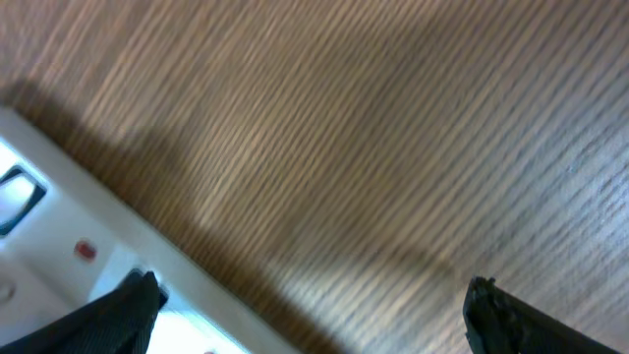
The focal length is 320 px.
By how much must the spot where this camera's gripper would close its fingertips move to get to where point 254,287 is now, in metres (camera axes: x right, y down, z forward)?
(-0.021, 0.005, 0.020)

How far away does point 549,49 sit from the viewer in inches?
3.66

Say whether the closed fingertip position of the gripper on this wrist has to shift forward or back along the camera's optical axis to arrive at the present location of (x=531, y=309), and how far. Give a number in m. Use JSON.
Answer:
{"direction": "back", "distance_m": 0.022}

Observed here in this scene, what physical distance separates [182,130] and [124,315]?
0.063 m

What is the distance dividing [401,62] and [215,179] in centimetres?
7.4

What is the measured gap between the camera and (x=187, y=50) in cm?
11.3

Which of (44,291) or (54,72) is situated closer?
(44,291)

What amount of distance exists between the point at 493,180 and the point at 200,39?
109 mm

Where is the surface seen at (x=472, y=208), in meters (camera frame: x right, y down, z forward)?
(0.051, 0.010, 0.100)

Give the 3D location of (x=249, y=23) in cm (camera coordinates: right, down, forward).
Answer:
(-2.1, -5.2, 10.8)

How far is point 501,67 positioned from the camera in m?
0.095

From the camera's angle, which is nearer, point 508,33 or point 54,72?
point 508,33

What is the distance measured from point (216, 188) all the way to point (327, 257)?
0.152ft

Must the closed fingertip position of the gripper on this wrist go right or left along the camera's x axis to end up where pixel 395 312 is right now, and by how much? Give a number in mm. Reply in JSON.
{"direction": "right", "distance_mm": 28}

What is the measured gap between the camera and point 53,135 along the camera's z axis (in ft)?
0.407

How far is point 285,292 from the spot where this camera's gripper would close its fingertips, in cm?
2.1

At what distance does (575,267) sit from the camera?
0.097 metres

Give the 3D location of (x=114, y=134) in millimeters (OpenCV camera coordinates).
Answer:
(-75, -16, 120)

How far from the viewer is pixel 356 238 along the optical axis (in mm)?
107

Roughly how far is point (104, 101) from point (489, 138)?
13.6cm

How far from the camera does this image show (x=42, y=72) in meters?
0.123

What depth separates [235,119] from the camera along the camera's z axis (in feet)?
0.366

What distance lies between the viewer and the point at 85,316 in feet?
0.222

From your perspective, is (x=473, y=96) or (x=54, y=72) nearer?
(x=473, y=96)

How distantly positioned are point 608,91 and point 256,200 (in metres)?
0.112
